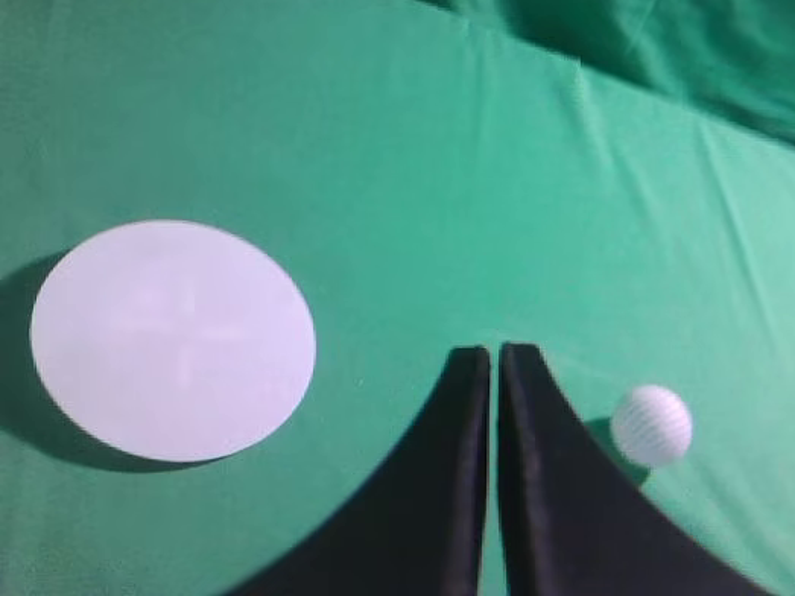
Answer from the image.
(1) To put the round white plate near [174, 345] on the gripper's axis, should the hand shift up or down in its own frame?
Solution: down
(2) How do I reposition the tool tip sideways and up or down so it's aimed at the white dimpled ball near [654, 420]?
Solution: right 7.9 cm; down 15.7 cm
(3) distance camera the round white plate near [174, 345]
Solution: 32.5 cm
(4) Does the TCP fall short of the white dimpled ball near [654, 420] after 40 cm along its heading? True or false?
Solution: false
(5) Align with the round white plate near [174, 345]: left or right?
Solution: left
